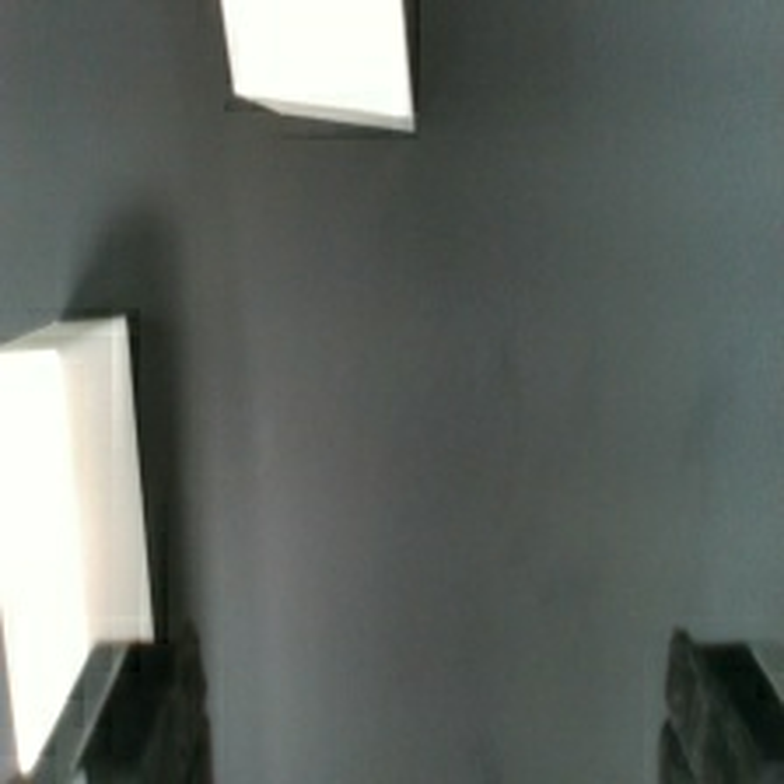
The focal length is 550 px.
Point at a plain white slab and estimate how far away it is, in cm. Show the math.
Position in the image: (337, 61)
Endpoints: (232, 64), (407, 64)
Apparent size = 407 - 232 = 175 px
Physical size ≈ 3.5 cm
Depth = focal length × physical size / apparent size = 550 × 3.5 / 175 = 11.0 cm
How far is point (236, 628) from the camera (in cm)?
16.5
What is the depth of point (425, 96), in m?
0.14
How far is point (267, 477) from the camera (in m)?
0.16
